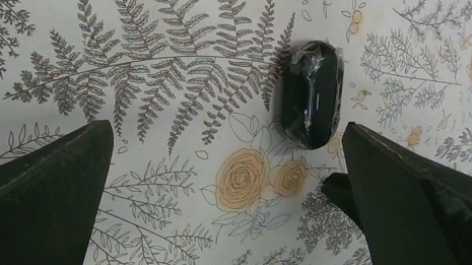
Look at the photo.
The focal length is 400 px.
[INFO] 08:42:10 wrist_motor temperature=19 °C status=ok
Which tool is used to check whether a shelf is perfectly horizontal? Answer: A spirit level
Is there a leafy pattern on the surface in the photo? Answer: Yes, the surface is printed with fern-like leaves.
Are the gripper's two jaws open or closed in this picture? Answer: The jaws are open, with a wide gap between them.
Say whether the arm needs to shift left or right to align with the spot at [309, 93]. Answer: right
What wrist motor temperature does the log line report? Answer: The log line reports a wrist motor temperature of 19 °C.
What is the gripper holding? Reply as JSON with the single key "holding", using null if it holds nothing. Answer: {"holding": null}
